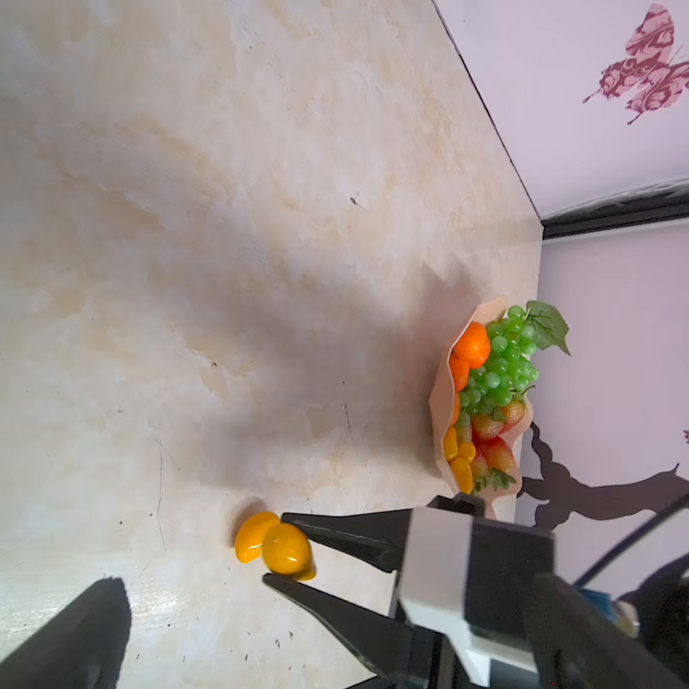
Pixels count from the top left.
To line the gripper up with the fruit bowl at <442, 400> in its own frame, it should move 5 inches to the right and 5 inches down.
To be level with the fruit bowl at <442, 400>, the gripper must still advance 12 inches.
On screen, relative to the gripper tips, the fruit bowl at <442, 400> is higher.
